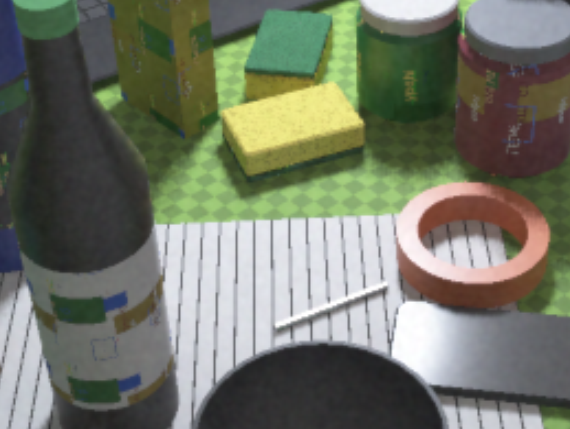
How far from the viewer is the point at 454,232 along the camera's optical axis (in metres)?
0.939

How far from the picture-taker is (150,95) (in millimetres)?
1041

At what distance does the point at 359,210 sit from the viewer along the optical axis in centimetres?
96.3

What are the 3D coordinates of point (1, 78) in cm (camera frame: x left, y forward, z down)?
(18.0, 83.0, -8.6)

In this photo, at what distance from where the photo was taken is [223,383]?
0.777 meters

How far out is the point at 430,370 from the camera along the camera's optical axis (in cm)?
83.1

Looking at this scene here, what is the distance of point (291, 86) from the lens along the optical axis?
1.054 metres

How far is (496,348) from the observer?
842mm

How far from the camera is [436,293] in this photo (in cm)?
88.3

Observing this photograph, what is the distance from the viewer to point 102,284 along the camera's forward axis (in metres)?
0.713
